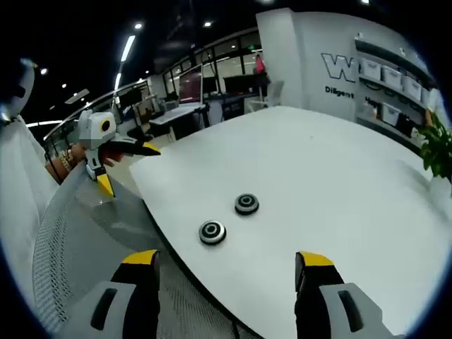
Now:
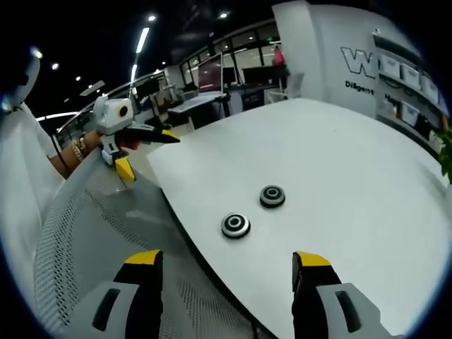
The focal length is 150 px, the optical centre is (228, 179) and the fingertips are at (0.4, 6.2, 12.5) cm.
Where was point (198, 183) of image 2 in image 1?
[177, 194]
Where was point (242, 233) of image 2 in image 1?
[218, 239]
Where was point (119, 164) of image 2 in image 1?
[100, 180]
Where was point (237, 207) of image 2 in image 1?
[213, 215]
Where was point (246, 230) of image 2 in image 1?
[222, 236]
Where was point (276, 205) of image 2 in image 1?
[250, 212]
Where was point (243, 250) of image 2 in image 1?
[220, 255]
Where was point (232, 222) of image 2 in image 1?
[208, 230]
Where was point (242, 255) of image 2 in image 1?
[220, 259]
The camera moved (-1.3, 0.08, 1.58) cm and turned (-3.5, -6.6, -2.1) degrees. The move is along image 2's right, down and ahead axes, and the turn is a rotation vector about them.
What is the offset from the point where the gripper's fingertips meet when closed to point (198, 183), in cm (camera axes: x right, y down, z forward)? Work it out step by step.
Same point in image 1: (177, 194)
Lens distortion: small
Without the rotation = (177, 194) rotated by (3.5, 6.6, 2.1) degrees = (195, 183)
Disparity in x = 195 − 198 = -3 px, too small to triangulate
Depth by eye ≈ 33.2 cm
Right of the camera ≈ -6.6 cm
Down from the camera ≈ 1.1 cm
From the fingertips = (right, down, depth) − fingertips = (-6.6, 1.1, 33.2) − (0.4, 6.2, 12.5) = (-7.0, -5.1, 20.7) cm
Would the fingertips close on that exact spot? no
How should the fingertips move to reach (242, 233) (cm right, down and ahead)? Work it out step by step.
Same point in image 1: (218, 239)
Lens distortion: small
Without the rotation = (218, 239) rotated by (3.5, 6.6, 2.1) degrees = (233, 228)
Disparity in x = 233 − 242 = -9 px, too small to triangulate
Depth by eye ≈ 20.5 cm
Right of the camera ≈ 2.1 cm
Down from the camera ≈ 7.8 cm
From the fingertips = (right, down, depth) − fingertips = (2.1, 7.8, 20.5) − (0.4, 6.2, 12.5) = (1.7, 1.6, 8.0) cm
Would the fingertips close on that exact spot? no
